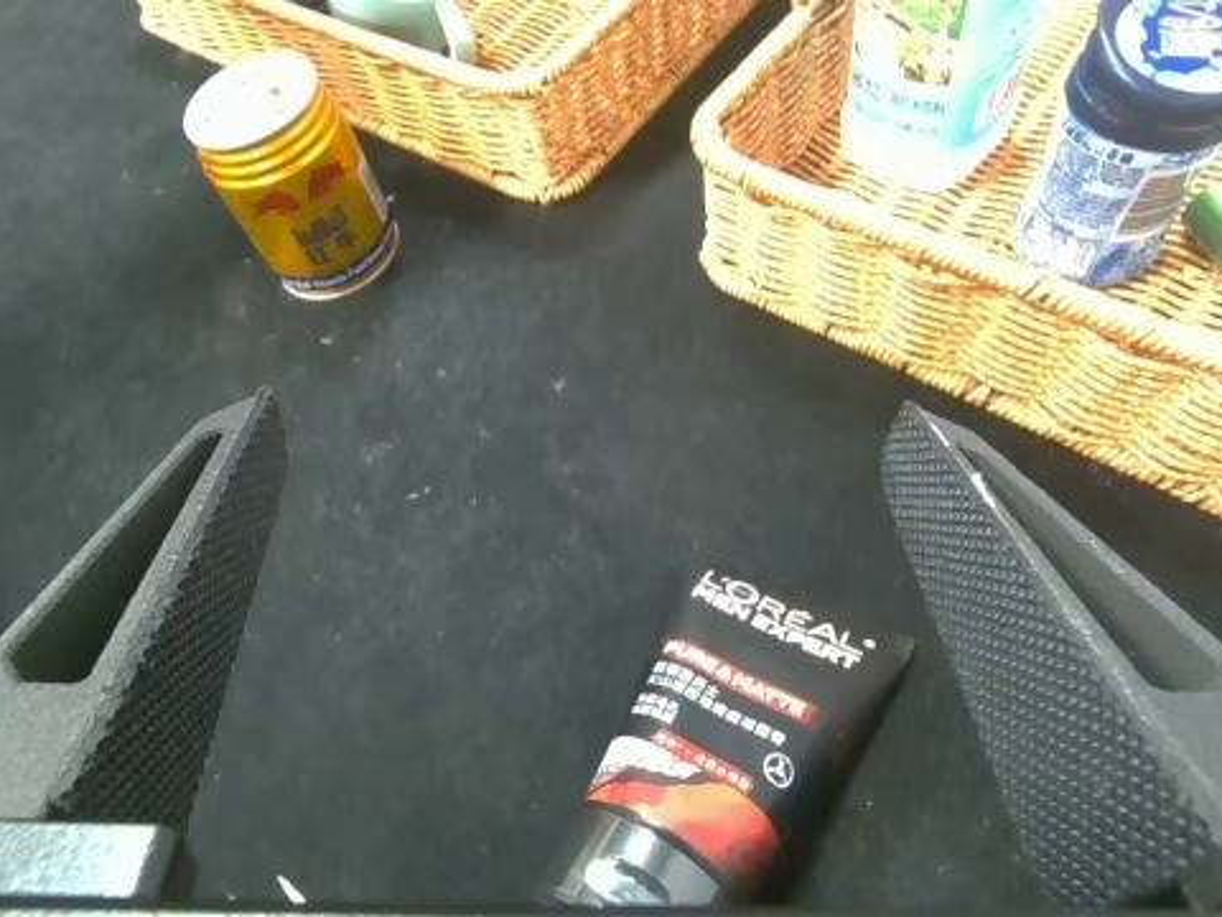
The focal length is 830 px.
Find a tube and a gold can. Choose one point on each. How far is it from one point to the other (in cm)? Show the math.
Tube: pixel (767, 689), depth ~ 24.7 cm
Gold can: pixel (263, 126), depth ~ 33.2 cm
Offset across the image ~ 27.1 cm
Depth offset = 33.2 - 24.7 = 8.5 cm
Straight-line distance = sqrt(offset across the image**2 + depth offset**2) = sqrt(27.1**2 + 8.5**2) = 28.4 cm
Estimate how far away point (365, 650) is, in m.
0.306
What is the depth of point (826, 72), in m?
0.351
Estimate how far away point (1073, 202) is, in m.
0.276
